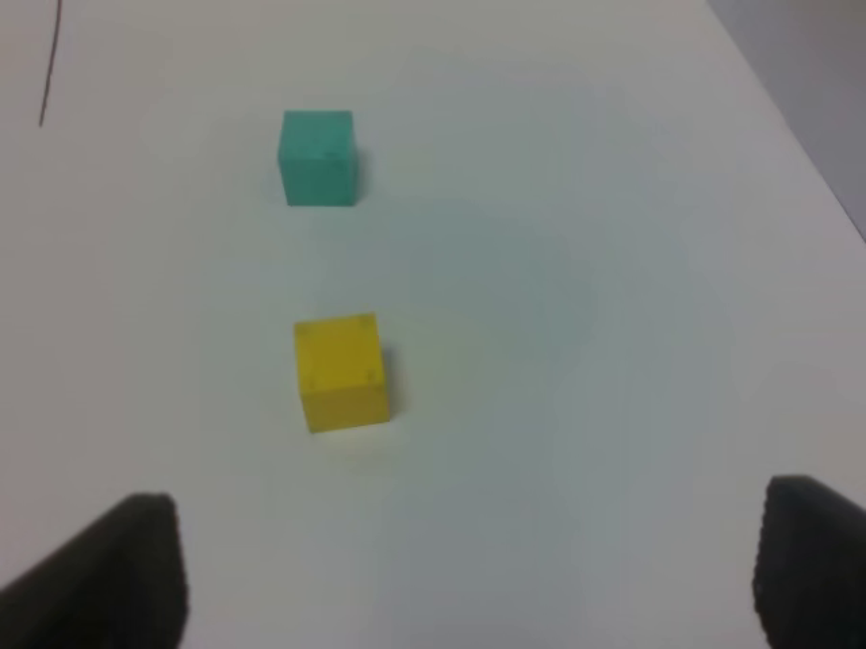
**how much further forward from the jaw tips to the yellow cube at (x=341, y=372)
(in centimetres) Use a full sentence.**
Ignoring sideways offset, the yellow cube at (x=341, y=372) is ahead of the fingertips along the approach axis by 24.3 centimetres.

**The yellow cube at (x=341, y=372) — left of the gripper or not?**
Yes.

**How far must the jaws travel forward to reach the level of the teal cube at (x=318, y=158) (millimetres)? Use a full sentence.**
Along the tool axis, the teal cube at (x=318, y=158) sits beyond the tool tip by 366 millimetres.

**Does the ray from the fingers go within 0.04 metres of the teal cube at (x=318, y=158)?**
No.

